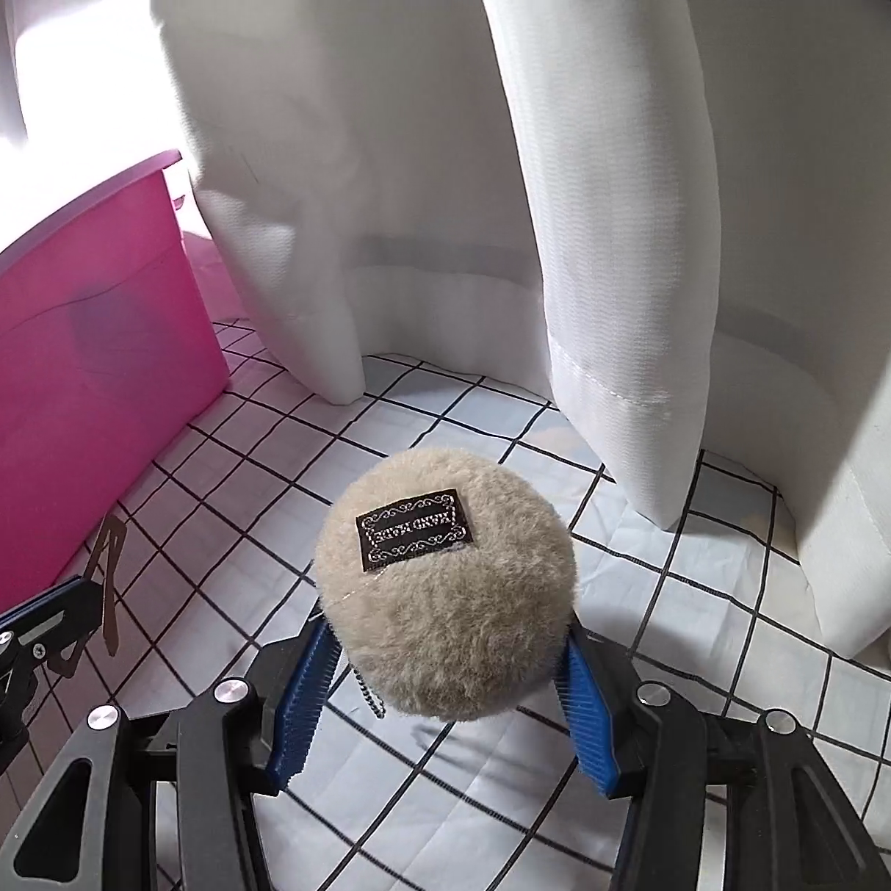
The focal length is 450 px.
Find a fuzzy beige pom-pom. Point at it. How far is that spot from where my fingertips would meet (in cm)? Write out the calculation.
Where the fingertips would meet: pixel (444, 625), depth ~ 12.9 cm
Fuzzy beige pom-pom: pixel (447, 610), depth ~ 8.8 cm
Forward = object depth - fingertip depth = 8.8 - 12.9 = -4.1 cm
Right of the fingertips ~ 0.0 cm
Down from the fingertips ~ -1.5 cm
Distance = sqrt(forward**2 + right**2 + down**2) = sqrt((-4.1)**2 + 0.0**2 + (-1.5)**2) = 4.4 cm
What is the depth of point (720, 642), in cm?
14.9
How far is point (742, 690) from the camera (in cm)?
13.6
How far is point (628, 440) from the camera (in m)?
0.161
